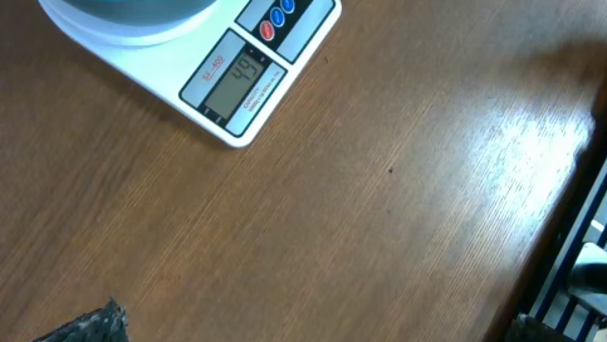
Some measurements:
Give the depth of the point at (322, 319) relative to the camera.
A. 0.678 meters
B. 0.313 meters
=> B
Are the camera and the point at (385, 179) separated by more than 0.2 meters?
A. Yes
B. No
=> A
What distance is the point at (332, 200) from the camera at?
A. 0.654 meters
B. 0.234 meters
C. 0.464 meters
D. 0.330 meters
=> D
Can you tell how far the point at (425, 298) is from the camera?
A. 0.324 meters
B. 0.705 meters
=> A
